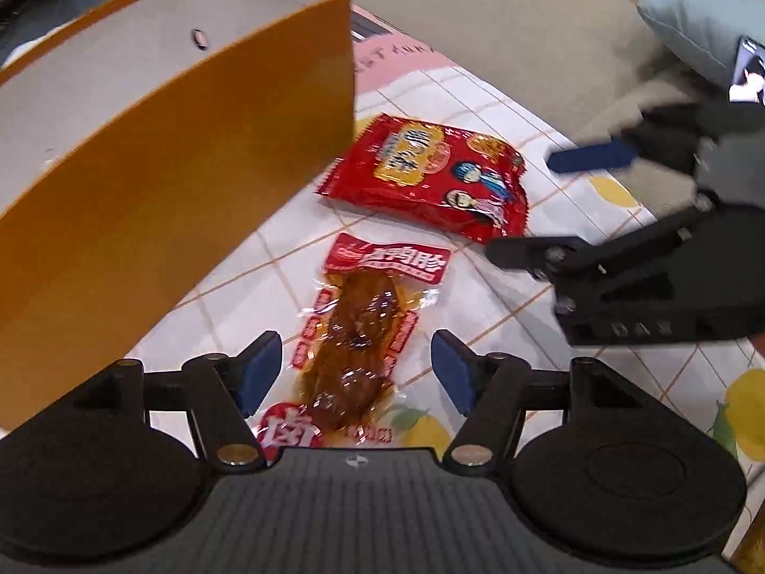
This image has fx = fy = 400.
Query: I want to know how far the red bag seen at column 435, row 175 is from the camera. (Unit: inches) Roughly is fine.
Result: around 9 inches
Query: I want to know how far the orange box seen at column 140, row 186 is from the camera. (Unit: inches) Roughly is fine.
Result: around 6 inches
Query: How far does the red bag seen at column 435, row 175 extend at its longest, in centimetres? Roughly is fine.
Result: around 12 centimetres
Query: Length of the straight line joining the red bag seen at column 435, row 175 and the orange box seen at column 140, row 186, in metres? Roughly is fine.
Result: around 0.16 metres
